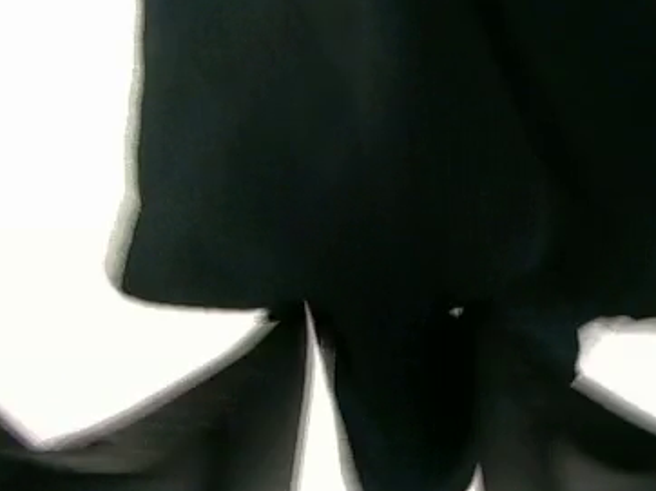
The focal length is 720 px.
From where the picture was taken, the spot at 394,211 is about 14.6 centimeters away.
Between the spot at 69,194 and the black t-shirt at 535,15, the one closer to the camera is the black t-shirt at 535,15.
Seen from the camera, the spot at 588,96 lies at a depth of 16.0 centimeters.
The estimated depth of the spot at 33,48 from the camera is 23.2 centimeters.
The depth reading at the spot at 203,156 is 15.6 centimeters.
